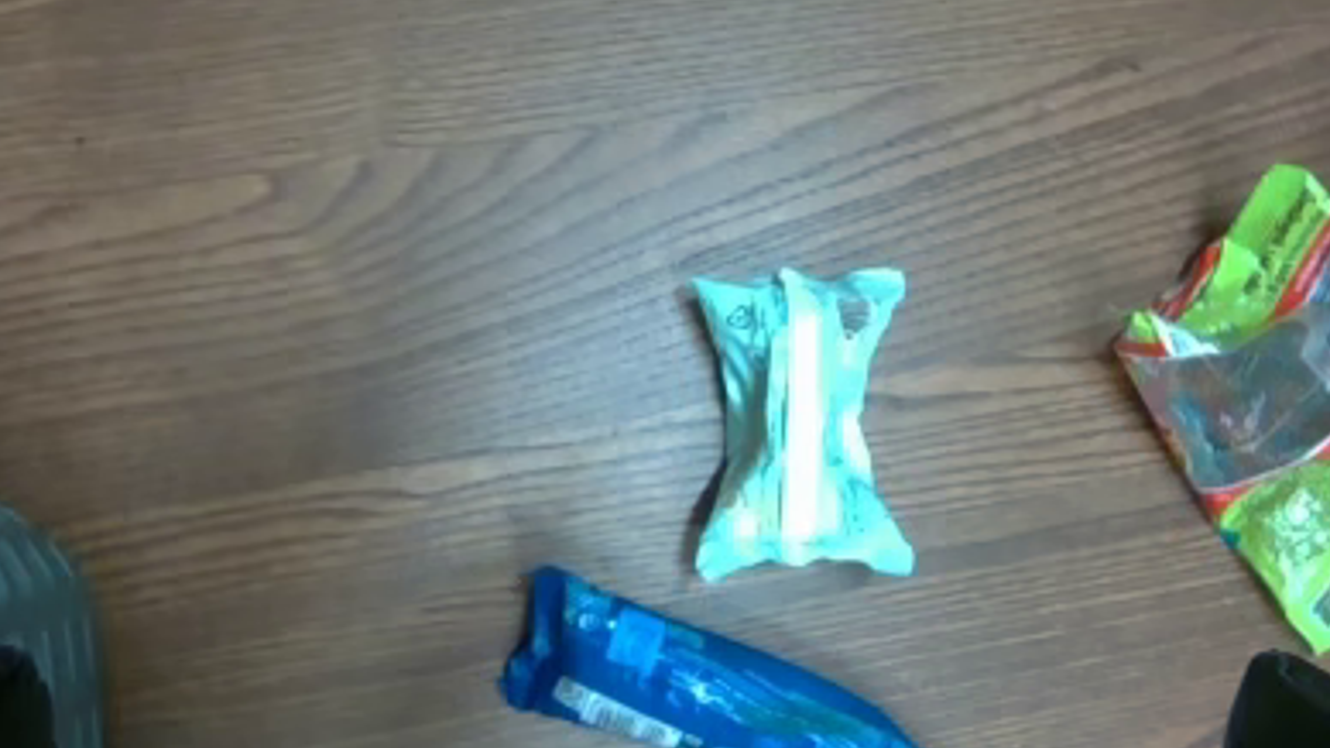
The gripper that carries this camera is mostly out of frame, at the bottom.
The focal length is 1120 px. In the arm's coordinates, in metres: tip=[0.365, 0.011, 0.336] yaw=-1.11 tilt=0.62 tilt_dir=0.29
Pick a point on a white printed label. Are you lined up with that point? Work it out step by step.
White printed label: at (611, 715)
Where the gripper would land, going straight down: (513, 536)
Gap right in the picture ≈ 0.036 m
Gap up in the picture ≈ -0.063 m
Picture right, in the arm's axes = (cos(yaw), sin(yaw)) = (cos(-1.11), sin(-1.11)) = (0.445, -0.896)
Picture up, in the arm's axes = (-sin(yaw), cos(yaw)) = (0.896, 0.445)
Move = gap right × picture right + gap up × picture up = 0.036 × (0.445, -0.896) + (-0.063) × (0.896, 0.445) = (-0.040, -0.060) m
Goal = tip + move = (0.365, 0.011) + (-0.040, -0.060) = (0.325, -0.049) m
Distance to move = √((-0.040)² + (-0.060)²) = 0.072 m
Lined up (within 0.02 m)? 0.072 ≥ 0.02, so no
